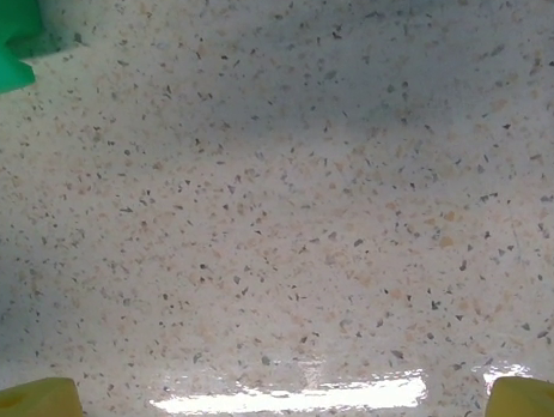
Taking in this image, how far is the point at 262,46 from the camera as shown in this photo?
0.167 meters

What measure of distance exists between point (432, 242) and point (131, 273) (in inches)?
4.63

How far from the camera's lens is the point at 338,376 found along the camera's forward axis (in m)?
0.176

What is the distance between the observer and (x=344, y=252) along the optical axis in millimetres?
169

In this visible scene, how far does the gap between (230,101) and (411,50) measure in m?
0.064

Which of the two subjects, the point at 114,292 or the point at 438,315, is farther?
the point at 114,292

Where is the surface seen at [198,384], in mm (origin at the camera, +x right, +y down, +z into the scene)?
(-32, 72, 189)

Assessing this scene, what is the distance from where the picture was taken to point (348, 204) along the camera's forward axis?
6.57 inches

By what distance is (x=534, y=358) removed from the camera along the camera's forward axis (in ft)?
0.521

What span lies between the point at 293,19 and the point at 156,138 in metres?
0.067

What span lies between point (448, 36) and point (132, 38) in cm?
11.3

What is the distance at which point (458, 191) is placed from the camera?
158 millimetres

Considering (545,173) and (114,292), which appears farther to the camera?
(114,292)

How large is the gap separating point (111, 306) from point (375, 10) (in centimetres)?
15.1

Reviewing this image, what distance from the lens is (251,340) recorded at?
18.2cm

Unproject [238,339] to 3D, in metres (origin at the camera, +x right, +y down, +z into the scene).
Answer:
(-0.015, 0.052, 0.183)

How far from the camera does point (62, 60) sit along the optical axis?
185mm

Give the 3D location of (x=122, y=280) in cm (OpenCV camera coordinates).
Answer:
(-6.3, 3.0, 19.1)

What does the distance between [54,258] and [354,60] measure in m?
0.145

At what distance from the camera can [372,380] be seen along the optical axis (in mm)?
173
